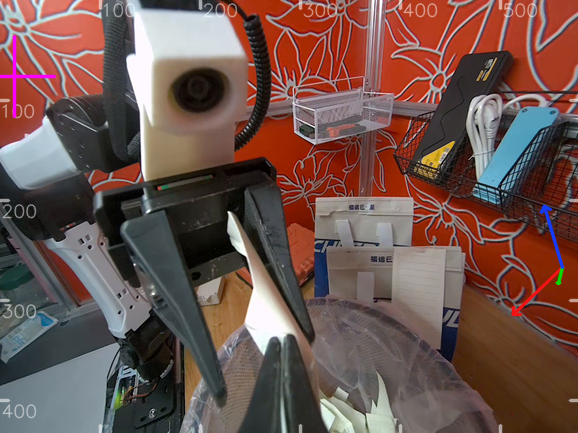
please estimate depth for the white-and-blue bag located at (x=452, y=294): 36.7 centimetres.
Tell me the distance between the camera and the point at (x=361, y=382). 32.1 centimetres.
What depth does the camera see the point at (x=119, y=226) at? 13.0 centimetres.
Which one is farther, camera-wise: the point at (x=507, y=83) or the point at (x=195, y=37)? The point at (x=507, y=83).
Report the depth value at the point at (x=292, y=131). 76.5 centimetres.
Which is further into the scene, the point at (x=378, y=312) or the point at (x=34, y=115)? The point at (x=34, y=115).
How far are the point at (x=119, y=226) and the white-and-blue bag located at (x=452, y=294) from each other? 42.2 centimetres.
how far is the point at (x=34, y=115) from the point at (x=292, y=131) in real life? 62.3 centimetres.
